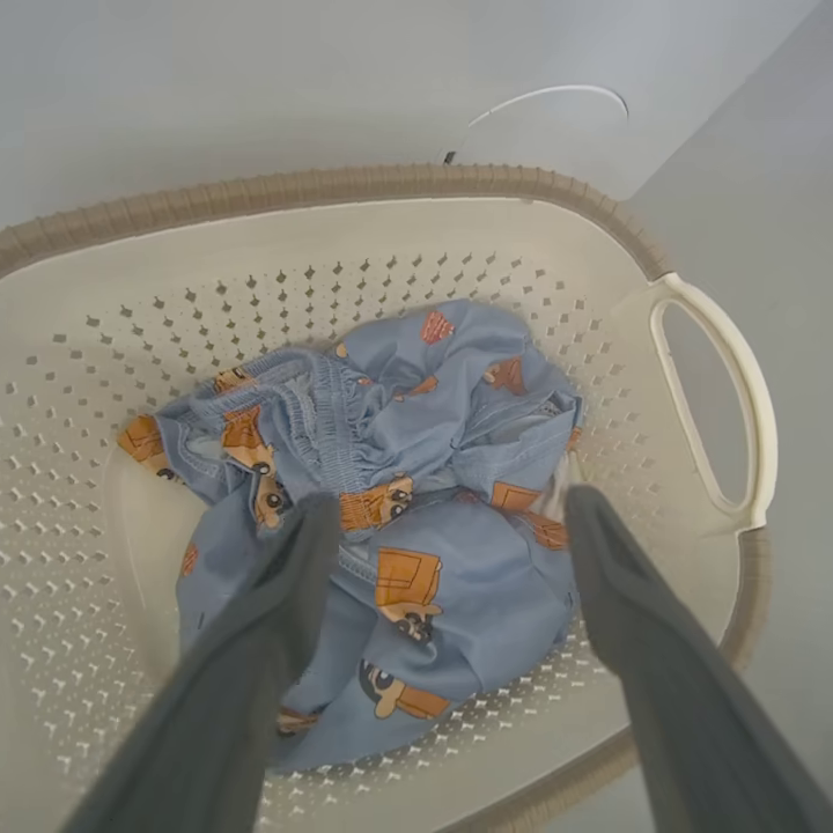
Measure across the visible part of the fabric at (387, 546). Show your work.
True span ≈ 17.0 cm
Edge pixels: (328, 351), (439, 716)
Apparent span = sqrt((439 - 328)^2 + (716 - 351)^2) = 382 px
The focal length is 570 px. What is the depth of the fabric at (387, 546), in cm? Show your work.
Depth = focal length * true span / apparent span = 570 * 17.0 / 382 = 25.4 cm
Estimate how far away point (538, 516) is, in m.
0.285
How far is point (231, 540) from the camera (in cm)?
25.9
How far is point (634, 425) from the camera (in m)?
0.270
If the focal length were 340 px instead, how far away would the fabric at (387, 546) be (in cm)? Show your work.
Depth = focal length * true span / apparent span = 340 * 17.0 / 382 = 15.1 cm
